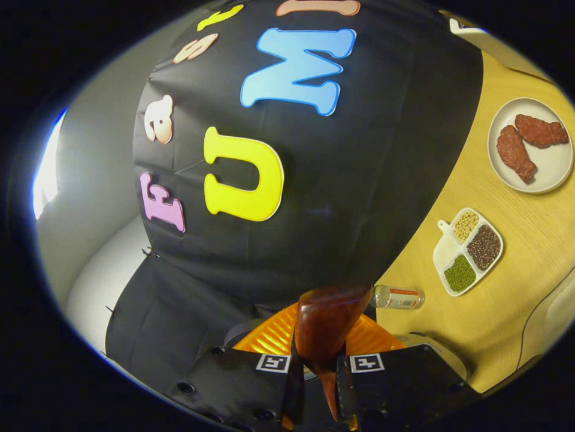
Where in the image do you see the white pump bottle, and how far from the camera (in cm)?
I don't see a white pump bottle.
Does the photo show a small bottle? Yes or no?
Yes.
